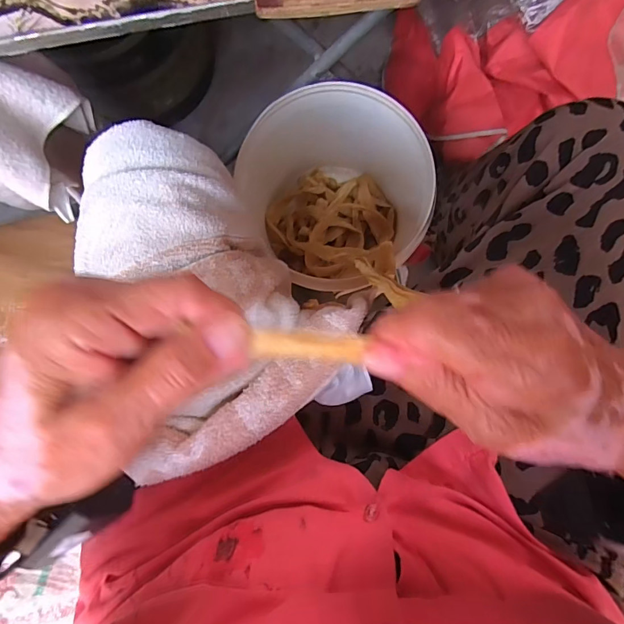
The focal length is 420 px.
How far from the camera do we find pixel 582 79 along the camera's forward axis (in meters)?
0.631

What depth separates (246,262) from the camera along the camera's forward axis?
36.2 centimetres

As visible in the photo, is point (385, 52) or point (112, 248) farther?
point (385, 52)

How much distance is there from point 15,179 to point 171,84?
1.297 feet

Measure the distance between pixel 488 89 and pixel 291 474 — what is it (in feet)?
2.134

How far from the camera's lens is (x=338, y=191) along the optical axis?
2.478 feet

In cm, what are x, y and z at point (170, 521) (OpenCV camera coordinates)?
(-10.1, 14.9, 29.9)

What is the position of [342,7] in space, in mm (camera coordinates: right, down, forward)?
(22, -219, 303)

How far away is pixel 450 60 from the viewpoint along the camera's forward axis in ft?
2.090

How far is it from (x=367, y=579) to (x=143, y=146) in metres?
0.344

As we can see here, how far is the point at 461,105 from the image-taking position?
0.675 metres

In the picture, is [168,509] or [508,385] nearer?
[508,385]

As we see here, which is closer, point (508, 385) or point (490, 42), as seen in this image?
point (508, 385)

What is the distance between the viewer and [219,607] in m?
0.207

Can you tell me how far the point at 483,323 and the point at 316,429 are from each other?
9.62 inches

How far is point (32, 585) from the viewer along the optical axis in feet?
1.554

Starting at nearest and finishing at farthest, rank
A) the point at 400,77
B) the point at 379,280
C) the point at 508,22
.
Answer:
the point at 379,280 → the point at 508,22 → the point at 400,77

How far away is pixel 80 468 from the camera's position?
0.137 meters

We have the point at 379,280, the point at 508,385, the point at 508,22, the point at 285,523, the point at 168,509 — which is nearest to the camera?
the point at 508,385

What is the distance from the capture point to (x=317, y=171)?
0.789m

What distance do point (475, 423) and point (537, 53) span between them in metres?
0.700

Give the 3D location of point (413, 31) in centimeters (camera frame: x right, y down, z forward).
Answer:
(17.6, -48.6, 72.8)

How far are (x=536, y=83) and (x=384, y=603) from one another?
0.737m
